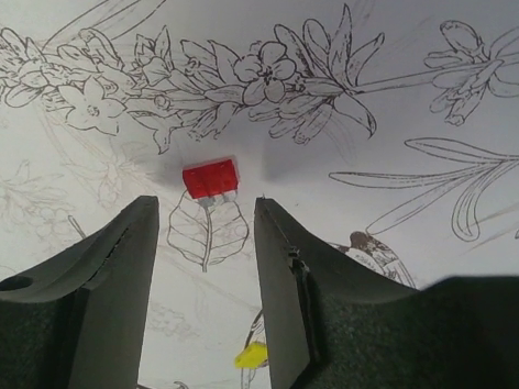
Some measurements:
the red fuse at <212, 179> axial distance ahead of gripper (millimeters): 13
